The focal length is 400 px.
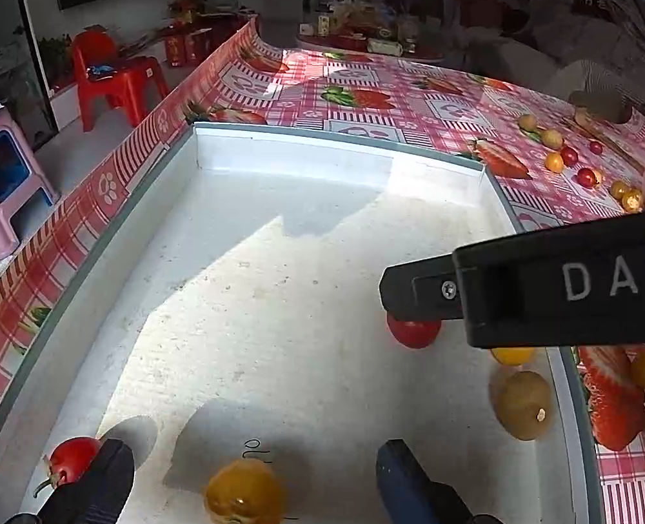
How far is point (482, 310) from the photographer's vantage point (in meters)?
0.071

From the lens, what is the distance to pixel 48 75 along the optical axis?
1516 mm

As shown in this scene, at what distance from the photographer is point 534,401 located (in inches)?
5.31

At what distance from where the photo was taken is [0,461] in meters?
0.088

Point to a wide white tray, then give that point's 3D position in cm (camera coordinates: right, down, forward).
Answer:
[315,150], at (-0.3, -7.8, 27.0)

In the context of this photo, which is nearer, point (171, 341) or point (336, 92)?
point (171, 341)

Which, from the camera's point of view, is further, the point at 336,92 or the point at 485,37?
the point at 485,37

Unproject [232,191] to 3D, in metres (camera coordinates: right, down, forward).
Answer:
(-0.058, -0.047, 0.256)

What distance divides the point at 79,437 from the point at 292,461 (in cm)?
7.9

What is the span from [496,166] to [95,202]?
1.073 ft

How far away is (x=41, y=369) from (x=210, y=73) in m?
0.358

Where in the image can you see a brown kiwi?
[522,405]

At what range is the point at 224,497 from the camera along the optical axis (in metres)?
0.097

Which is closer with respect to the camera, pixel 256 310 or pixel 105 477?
pixel 105 477

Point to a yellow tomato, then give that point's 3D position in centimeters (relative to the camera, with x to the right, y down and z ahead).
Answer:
[244,505], at (-2.0, 6.8, 9.6)

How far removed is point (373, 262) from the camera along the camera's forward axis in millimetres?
213

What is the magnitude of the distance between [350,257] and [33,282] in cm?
15.9

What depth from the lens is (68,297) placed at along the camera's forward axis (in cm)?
13.6

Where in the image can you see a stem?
(50, 480)

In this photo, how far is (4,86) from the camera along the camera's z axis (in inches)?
48.79

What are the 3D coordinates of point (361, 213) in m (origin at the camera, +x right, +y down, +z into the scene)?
(0.025, -0.030, 0.248)
